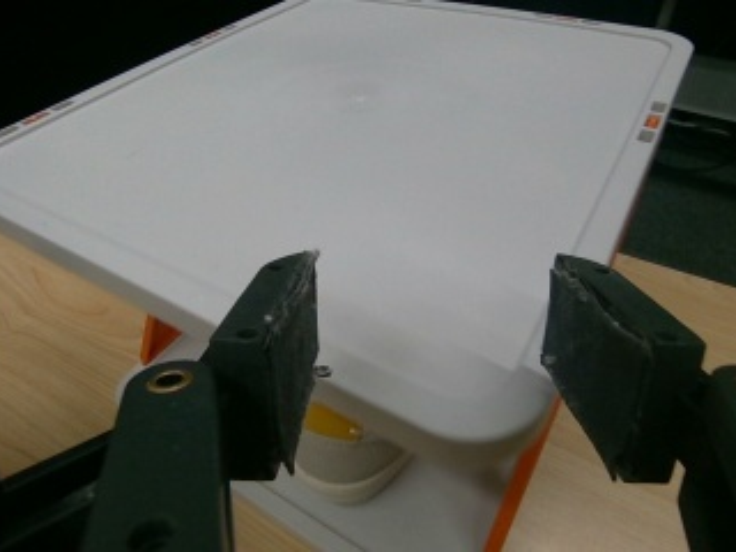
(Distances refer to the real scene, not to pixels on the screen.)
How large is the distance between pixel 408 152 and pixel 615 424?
0.132 metres

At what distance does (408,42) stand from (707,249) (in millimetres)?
1247

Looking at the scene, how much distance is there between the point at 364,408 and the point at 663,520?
21.5 cm

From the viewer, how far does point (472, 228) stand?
0.497 feet

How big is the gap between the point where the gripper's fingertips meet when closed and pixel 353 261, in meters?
0.040

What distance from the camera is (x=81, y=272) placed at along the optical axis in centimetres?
15.7

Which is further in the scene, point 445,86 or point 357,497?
point 357,497

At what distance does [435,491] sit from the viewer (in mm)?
252

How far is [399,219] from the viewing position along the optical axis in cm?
15.7

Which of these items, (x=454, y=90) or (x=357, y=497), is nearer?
(x=454, y=90)

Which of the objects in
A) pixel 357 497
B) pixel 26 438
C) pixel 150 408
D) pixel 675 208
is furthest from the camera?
pixel 675 208

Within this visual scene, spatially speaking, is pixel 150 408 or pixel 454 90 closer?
pixel 150 408

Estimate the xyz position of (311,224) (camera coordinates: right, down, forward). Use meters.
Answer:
(-0.017, -0.016, 0.158)

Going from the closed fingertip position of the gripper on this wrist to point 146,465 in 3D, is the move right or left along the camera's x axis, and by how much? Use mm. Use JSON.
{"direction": "left", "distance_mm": 38}

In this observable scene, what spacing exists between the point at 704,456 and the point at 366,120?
0.171 m

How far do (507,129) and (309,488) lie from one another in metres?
0.197

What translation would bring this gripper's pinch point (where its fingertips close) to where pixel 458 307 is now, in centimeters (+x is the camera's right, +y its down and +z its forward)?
(0.9, 0.2, 1.8)

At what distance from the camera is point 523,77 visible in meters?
0.223

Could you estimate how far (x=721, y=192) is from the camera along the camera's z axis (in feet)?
4.442

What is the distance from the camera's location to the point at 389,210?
0.529ft

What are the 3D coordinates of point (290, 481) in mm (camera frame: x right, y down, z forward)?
(-40, 108, 263)

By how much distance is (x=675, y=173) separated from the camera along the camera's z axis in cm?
142.7

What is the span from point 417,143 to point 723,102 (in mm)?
1586

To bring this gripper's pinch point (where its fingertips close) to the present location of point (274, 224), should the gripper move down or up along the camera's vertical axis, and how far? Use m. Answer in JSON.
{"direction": "up", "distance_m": 0.023}

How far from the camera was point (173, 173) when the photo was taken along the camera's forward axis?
183mm

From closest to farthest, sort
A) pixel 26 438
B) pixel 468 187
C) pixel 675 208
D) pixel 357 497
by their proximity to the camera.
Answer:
pixel 468 187 < pixel 357 497 < pixel 26 438 < pixel 675 208

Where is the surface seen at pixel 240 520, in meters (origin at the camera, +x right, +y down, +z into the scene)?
(-0.065, 0.126, 0.259)
